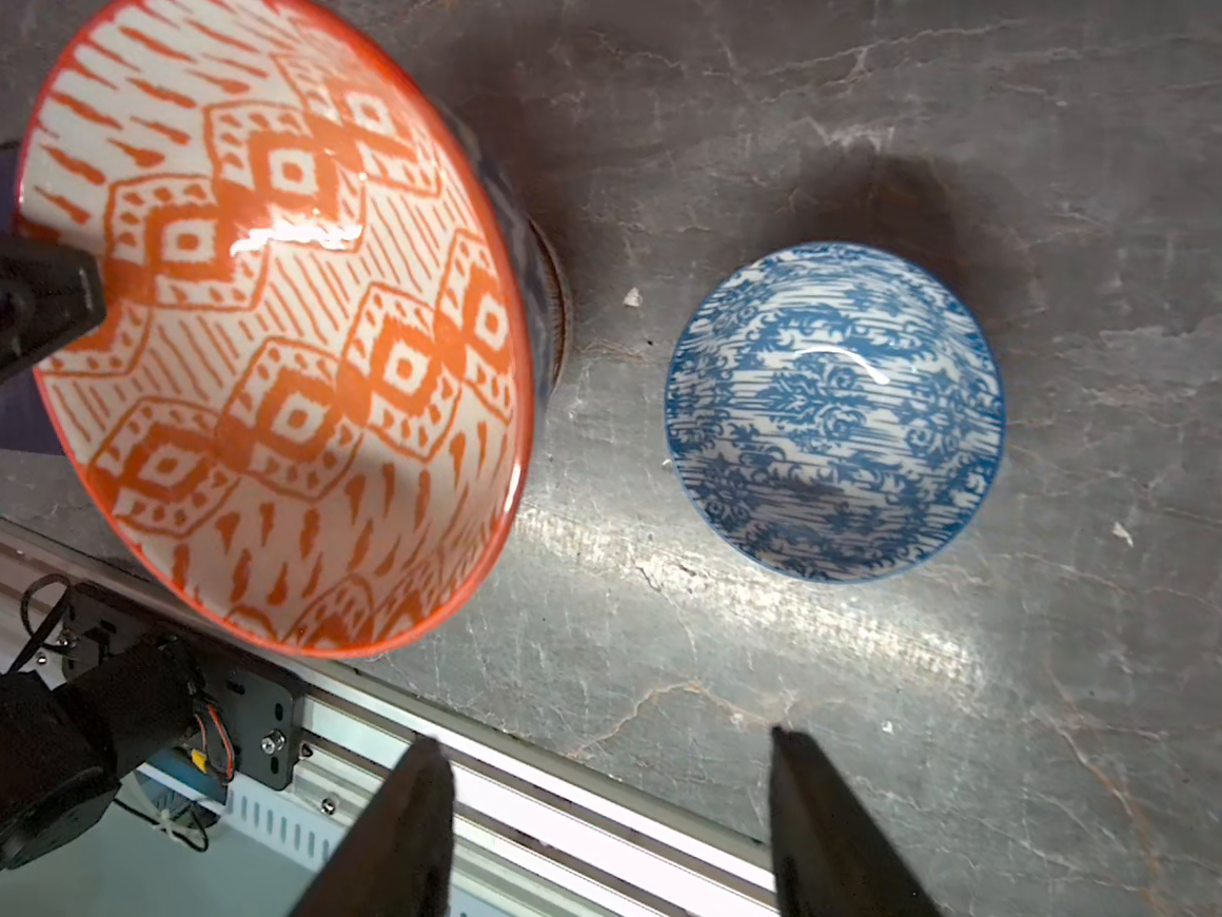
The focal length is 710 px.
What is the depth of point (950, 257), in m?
0.291
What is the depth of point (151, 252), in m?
0.159
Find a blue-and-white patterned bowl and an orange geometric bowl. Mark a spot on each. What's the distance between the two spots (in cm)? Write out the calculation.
Blue-and-white patterned bowl: pixel (834, 407), depth ≈ 30.5 cm
Orange geometric bowl: pixel (293, 403), depth ≈ 17.9 cm
Gap in the image plane ≈ 17.8 cm
Depth gap = 30.5 − 17.9 = 12.6 cm
Straight-line distance = √(gap in the image plane² + depth gap²) = √(17.8² + 12.6²) = 21.8 cm
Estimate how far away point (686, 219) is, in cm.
32.4
